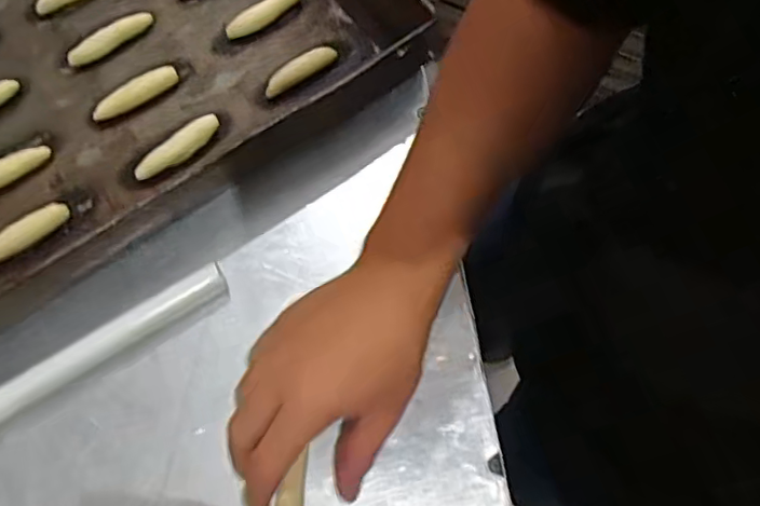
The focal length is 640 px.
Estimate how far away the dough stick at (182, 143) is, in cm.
47.3
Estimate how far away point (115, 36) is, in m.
0.511
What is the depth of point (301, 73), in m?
0.498
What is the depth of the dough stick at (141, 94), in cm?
49.4
